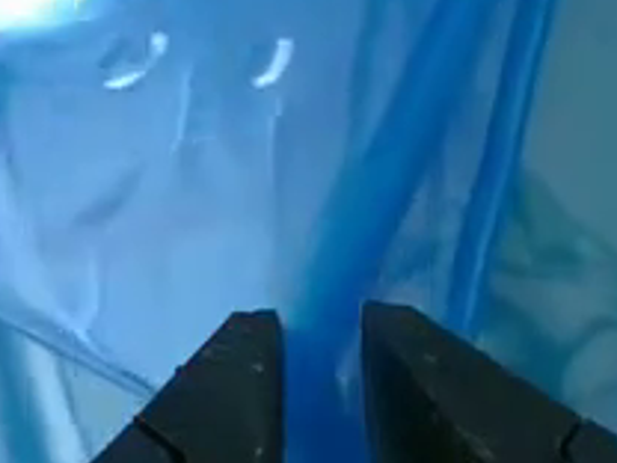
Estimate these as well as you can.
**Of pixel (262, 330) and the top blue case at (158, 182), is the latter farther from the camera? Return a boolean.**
true

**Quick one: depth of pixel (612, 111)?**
approx. 15 centimetres

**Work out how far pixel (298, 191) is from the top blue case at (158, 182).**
approx. 2 centimetres

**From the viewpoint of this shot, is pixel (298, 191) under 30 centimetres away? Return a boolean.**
true

